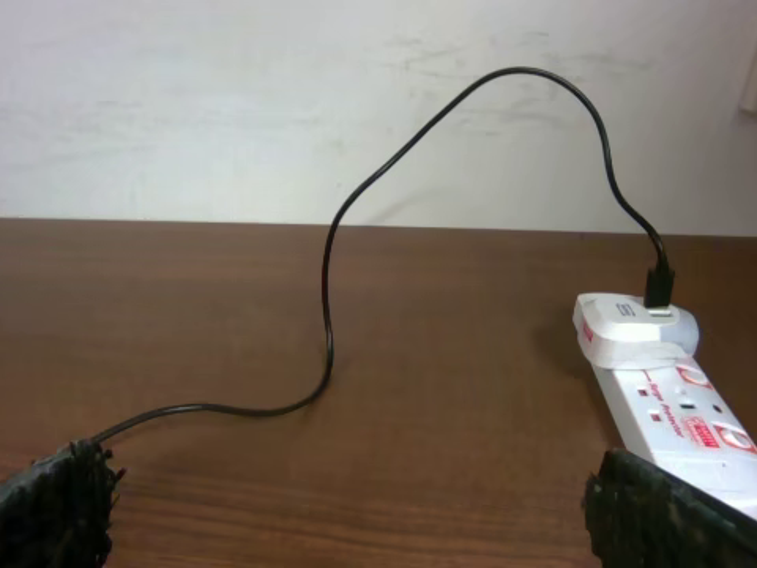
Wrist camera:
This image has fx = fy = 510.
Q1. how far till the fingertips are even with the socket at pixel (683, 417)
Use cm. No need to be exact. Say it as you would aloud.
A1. seventeen centimetres

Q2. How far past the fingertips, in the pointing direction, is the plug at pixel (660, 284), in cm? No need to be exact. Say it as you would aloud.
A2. twenty-four centimetres

